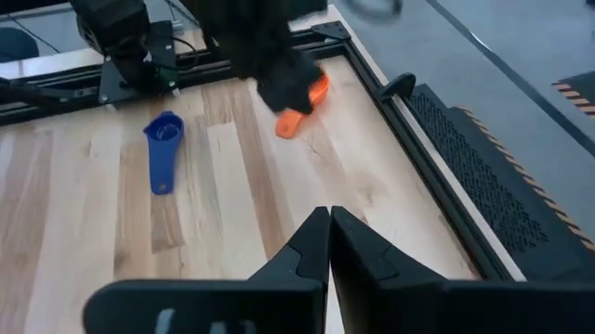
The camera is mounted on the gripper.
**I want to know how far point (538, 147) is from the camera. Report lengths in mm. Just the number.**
1475

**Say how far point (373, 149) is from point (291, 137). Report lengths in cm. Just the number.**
12

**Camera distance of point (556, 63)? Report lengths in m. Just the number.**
1.82

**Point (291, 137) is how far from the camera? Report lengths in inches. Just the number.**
18

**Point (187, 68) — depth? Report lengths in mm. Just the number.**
532

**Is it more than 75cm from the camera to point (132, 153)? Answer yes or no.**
No.

